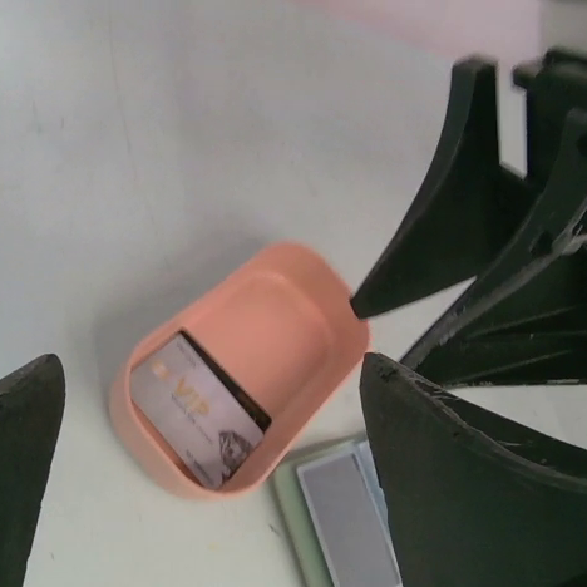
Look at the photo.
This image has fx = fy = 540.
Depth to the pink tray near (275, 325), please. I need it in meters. 0.389 meters from the camera.
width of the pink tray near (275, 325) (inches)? I'd estimate 4.2 inches.
